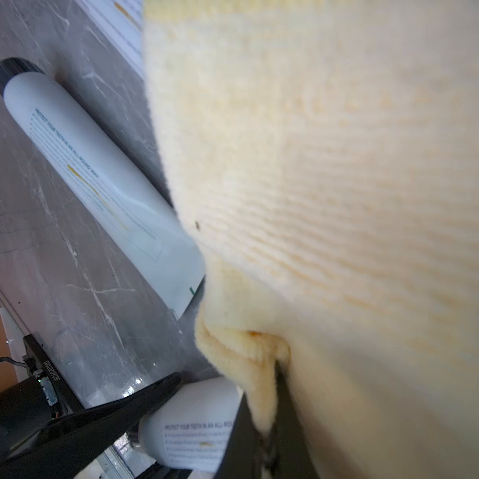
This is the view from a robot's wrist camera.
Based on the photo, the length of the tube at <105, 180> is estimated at 172 mm.
